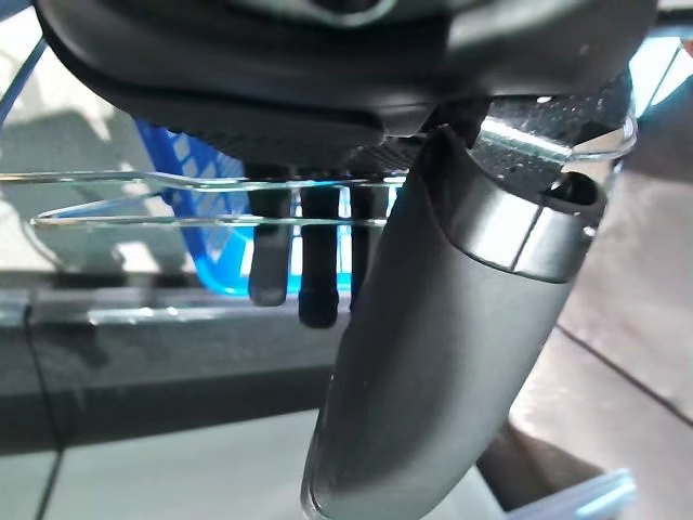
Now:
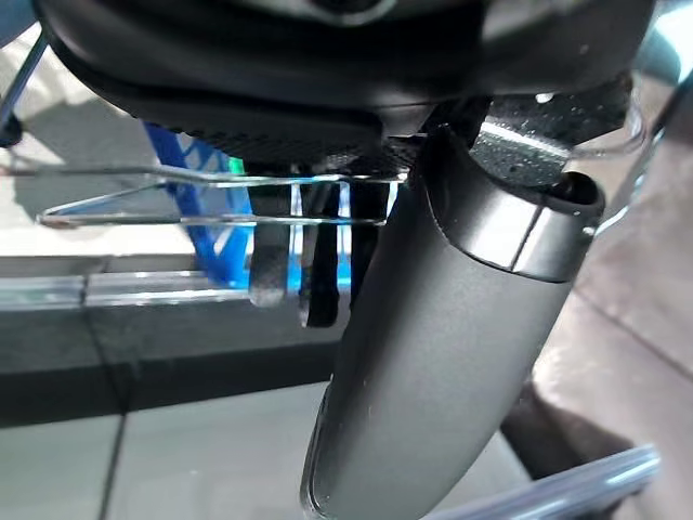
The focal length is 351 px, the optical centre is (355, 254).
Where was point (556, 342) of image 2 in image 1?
hidden
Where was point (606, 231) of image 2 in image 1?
hidden
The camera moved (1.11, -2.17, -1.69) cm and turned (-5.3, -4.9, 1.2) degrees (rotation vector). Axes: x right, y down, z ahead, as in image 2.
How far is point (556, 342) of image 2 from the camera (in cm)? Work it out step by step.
In image 1: hidden, so can't triangulate
Depth by eye ~ 84.5 cm
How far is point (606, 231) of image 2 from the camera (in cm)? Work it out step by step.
In image 1: hidden, so can't triangulate
Depth by eye ~ 71.1 cm
